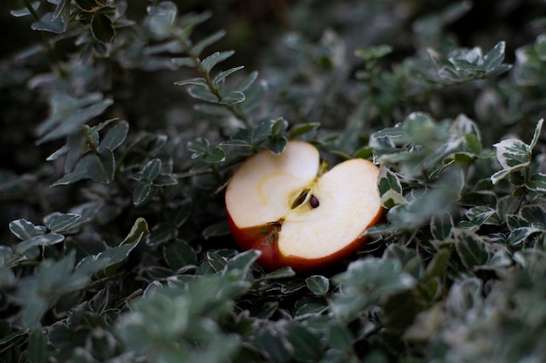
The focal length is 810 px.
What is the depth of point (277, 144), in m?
0.401
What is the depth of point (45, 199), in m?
0.473
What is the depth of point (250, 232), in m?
0.378
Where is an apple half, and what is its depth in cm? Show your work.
Location: (302, 207)
Opposite edges: (227, 209), (380, 205)
Apparent size = sqrt((380 - 227)**2 + (209 - 205)**2) = 153 px
Real size ~ 7.2 cm
Distance = focal length * real size / apparent size = 810 * 7.2 / 153 = 38.1 cm
